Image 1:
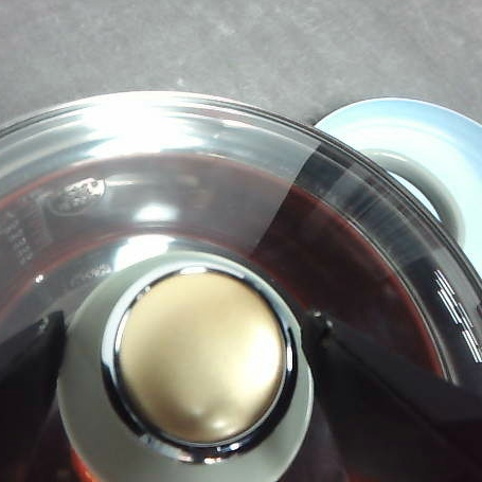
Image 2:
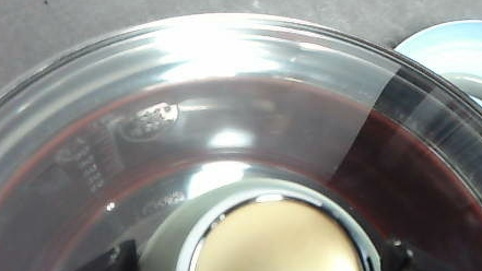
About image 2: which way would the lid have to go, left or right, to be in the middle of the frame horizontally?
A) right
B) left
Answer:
A
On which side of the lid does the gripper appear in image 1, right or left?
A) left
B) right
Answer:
B
